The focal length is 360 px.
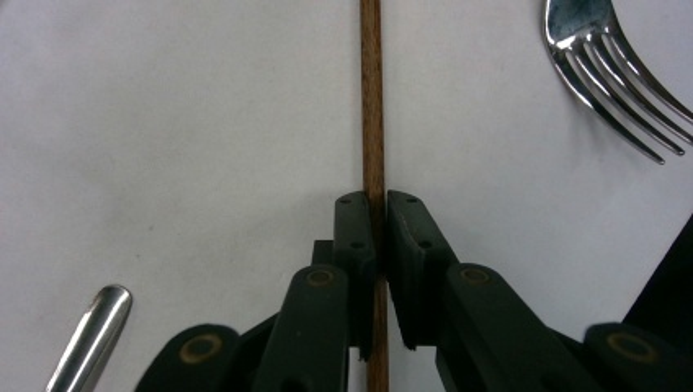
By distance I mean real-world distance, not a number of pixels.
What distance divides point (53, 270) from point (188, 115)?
0.062m

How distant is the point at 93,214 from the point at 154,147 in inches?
1.07

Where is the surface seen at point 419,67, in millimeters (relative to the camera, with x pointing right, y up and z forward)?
(22, 39, 108)

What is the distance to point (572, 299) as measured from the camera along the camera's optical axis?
0.377ft

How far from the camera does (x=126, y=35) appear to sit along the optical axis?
0.338ft

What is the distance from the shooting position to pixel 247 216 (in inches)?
4.24

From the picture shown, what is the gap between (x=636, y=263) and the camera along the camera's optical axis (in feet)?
0.379

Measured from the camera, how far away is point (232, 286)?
109 millimetres

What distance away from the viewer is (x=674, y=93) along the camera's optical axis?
0.113 metres

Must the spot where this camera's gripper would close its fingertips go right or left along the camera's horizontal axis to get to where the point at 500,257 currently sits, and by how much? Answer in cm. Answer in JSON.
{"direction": "right", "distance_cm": 4.0}

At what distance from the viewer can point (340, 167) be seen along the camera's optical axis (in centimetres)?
10.9

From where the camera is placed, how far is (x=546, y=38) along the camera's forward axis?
0.108 m

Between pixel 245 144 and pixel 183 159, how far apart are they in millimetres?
19

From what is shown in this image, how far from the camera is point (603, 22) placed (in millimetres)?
107

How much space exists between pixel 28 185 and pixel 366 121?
10.2 centimetres

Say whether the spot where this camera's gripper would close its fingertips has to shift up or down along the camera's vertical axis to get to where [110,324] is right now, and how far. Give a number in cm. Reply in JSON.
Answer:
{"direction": "down", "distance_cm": 3.1}

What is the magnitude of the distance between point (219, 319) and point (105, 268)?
3.7cm

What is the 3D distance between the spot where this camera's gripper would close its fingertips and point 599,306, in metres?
0.079

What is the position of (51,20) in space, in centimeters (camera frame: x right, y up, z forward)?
(-8.5, 5.1, 10.1)

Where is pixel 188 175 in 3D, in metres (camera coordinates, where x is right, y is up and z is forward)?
(-0.047, 0.006, 0.106)

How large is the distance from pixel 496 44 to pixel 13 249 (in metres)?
0.158

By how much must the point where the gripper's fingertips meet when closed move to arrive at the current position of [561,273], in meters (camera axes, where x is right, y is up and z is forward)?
(0.060, -0.018, 0.001)
